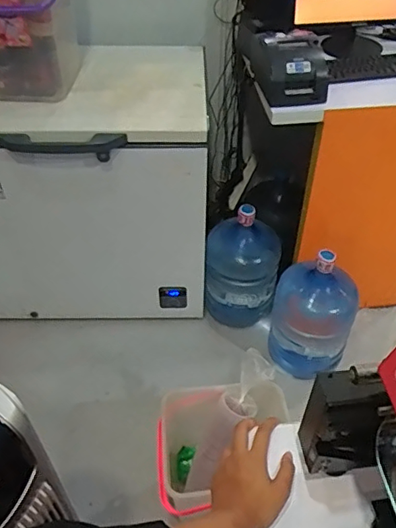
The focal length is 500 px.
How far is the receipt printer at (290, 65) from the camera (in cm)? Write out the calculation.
Edge pixels: (250, 69), (329, 69)
Physical span: about 22.2 cm
Span in the image = 329 - 250 = 79 px
Depth = focal length * physical span / span in the image = 500 * 22.2 / 79 = 140.5 cm
